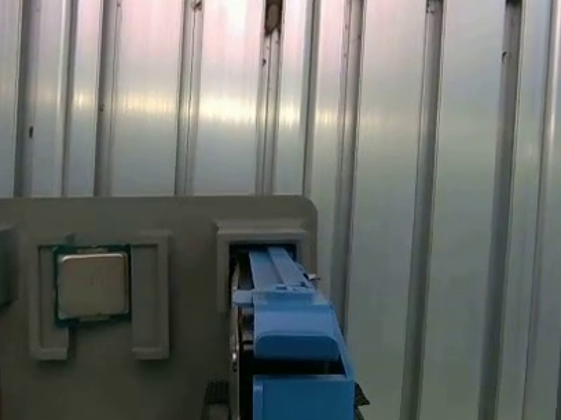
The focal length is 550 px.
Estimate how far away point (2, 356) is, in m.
0.263
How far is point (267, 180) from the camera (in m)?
0.272
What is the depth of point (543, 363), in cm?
27.6
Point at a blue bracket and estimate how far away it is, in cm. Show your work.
Pixel: (301, 411)
Edge pixels: (253, 380), (352, 372)
Size in pixels = sqrt((352 - 253)^2 + (380 - 372)^2) = 99 px
Real size ≈ 2.1 cm
Distance = focal length * real size / size in pixels = 550 * 2.1 / 99 = 11.7 cm
